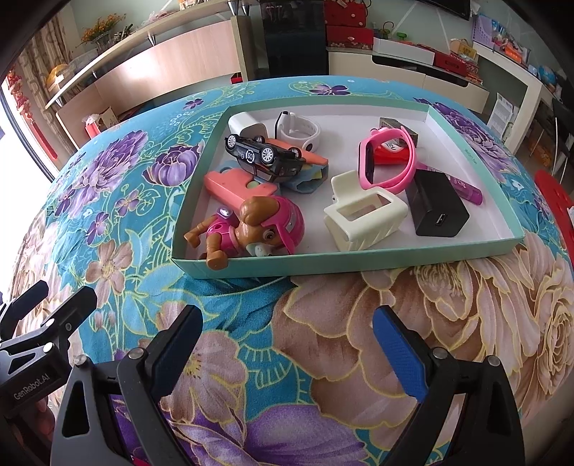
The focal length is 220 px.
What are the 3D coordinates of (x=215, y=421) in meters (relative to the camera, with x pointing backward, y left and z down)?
(-0.100, 0.044, 0.109)

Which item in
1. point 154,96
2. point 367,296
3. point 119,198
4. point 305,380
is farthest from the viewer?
point 154,96

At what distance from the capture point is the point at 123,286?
0.155m

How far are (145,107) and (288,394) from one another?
1917 mm

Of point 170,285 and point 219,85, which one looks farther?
point 219,85

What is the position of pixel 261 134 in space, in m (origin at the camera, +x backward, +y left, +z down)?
(-0.191, 0.023, -0.107)

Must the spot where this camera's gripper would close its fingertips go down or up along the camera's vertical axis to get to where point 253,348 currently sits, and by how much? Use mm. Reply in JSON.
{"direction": "down", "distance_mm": 27}

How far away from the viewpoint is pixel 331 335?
12.4cm

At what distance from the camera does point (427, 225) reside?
0.141 m

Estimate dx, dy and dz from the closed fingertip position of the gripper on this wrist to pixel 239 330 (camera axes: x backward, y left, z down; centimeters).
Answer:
(-0.3, 3.1, 1.8)

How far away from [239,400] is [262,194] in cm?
14.2

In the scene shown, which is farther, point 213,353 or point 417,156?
point 417,156

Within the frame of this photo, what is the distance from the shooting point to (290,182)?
0.559 ft

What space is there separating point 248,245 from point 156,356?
80 mm

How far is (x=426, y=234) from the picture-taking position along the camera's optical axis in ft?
0.489

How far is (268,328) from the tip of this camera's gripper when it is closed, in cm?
2.0

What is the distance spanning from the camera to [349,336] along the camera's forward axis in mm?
123

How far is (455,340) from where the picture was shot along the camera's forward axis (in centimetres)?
10.6

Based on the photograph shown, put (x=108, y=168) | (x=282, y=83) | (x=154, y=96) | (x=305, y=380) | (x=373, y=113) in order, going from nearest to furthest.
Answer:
(x=305, y=380) → (x=373, y=113) → (x=108, y=168) → (x=282, y=83) → (x=154, y=96)

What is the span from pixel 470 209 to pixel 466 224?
25 millimetres

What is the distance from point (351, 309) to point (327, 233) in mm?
59

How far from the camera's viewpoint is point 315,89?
30.0 cm

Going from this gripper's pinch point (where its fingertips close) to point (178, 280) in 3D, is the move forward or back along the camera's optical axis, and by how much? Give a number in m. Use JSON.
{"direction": "forward", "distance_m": 0.026}

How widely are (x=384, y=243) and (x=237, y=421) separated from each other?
0.158 meters

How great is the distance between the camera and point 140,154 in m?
0.267

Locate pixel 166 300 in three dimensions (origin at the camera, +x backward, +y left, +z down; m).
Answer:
(-0.147, 0.091, 0.041)
